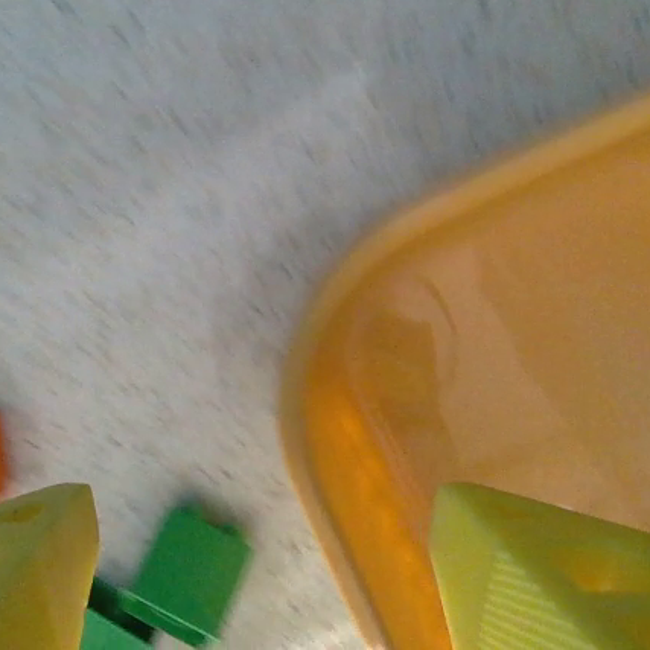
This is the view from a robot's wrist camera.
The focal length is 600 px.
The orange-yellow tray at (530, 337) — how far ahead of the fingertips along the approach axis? Approx. 9.6 centimeters.
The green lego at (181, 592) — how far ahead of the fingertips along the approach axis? Approx. 5.2 centimeters.
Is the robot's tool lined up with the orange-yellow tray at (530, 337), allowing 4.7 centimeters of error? No
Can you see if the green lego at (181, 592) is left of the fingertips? Yes
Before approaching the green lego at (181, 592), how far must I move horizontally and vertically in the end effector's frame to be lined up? Left: 2.3 centimeters and down: 8.8 centimeters.
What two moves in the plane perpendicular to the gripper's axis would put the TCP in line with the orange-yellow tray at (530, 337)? Right: 8.7 centimeters and down: 2.5 centimeters.
